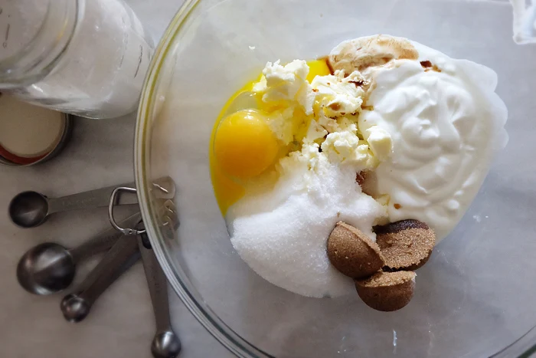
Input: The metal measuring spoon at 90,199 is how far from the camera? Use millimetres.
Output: approximately 349 millimetres
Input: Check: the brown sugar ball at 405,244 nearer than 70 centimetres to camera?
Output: yes
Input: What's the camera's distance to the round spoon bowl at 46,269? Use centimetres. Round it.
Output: approximately 35 centimetres
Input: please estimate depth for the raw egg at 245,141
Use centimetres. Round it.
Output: approximately 31 centimetres
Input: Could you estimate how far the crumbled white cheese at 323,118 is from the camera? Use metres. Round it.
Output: approximately 0.32 metres
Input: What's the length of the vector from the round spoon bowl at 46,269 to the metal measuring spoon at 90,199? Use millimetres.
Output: approximately 53 millimetres
